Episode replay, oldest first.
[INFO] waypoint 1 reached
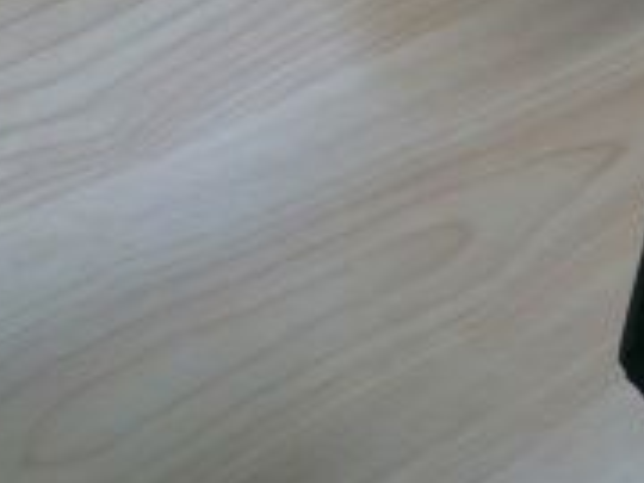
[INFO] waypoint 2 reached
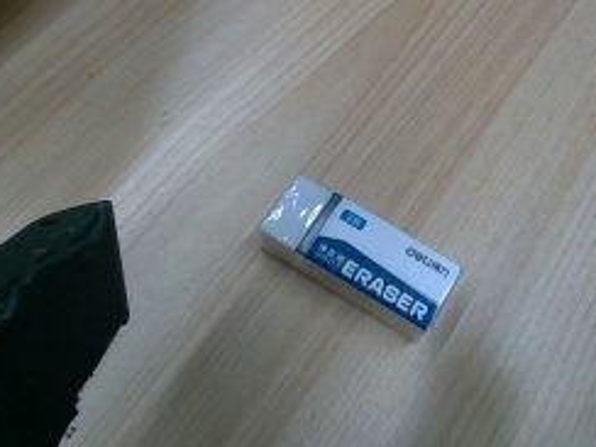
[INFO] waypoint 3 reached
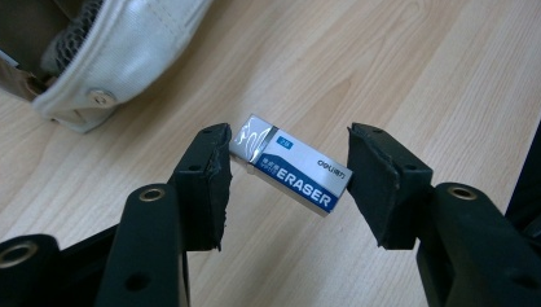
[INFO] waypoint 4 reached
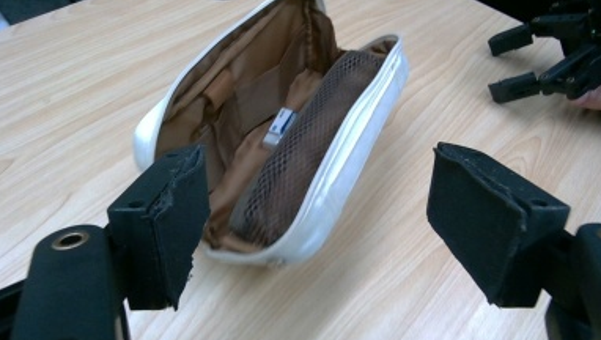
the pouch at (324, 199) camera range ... 0.18 m
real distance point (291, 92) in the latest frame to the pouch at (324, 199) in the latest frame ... 0.17 m
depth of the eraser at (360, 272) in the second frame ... 0.11 m
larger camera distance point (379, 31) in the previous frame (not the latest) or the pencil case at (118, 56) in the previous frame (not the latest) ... point (379, 31) in the previous frame (not the latest)
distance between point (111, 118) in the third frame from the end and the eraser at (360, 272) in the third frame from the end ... 0.08 m
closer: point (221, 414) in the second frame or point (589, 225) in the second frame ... point (221, 414) in the second frame
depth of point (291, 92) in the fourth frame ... 0.33 m
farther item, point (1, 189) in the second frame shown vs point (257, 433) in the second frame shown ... point (1, 189) in the second frame shown
